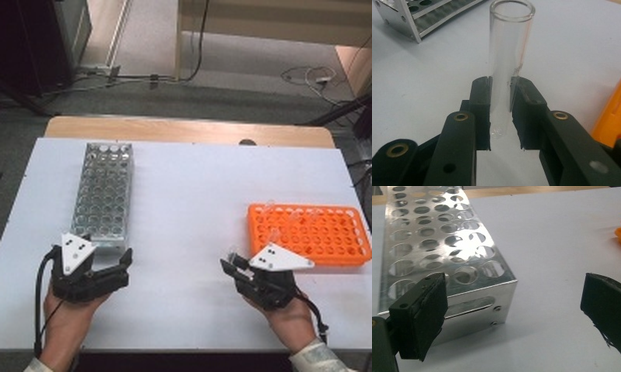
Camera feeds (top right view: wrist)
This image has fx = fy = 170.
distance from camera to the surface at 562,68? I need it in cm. 22.7cm
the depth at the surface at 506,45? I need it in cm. 7.1cm
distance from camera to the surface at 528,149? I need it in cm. 8.4cm
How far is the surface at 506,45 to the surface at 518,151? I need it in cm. 11.9cm
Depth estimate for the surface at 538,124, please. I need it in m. 0.080m
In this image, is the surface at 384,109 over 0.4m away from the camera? No
